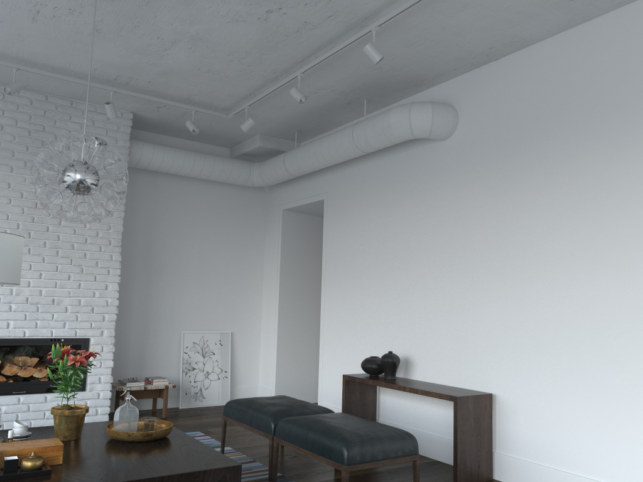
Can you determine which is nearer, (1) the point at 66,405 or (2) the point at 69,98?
(1) the point at 66,405

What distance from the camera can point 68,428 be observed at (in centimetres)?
320

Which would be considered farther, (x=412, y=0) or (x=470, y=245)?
(x=470, y=245)

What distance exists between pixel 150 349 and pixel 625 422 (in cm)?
489

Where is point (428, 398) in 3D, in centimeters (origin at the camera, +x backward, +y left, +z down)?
(-472, -91, 134)

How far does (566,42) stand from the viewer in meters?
3.95

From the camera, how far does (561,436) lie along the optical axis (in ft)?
12.2

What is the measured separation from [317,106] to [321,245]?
229 cm

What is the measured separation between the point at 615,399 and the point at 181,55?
13.2 feet

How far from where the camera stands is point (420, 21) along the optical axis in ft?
12.8

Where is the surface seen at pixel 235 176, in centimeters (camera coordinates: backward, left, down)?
(-672, 104, -78)

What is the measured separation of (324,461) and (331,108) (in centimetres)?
353

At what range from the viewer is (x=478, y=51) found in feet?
14.2

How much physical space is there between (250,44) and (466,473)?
11.7ft

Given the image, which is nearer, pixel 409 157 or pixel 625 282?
pixel 625 282

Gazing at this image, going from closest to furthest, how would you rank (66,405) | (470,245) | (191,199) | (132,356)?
(66,405) → (470,245) → (132,356) → (191,199)

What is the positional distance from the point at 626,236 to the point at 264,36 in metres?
2.87

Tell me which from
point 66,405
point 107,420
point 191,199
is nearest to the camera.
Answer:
point 66,405

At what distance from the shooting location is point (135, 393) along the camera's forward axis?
233 inches

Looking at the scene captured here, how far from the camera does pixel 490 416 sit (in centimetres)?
410

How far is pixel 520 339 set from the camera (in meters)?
4.04

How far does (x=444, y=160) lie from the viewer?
15.8ft

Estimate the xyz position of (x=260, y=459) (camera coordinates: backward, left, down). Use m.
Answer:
(-4.44, 0.48, 1.74)
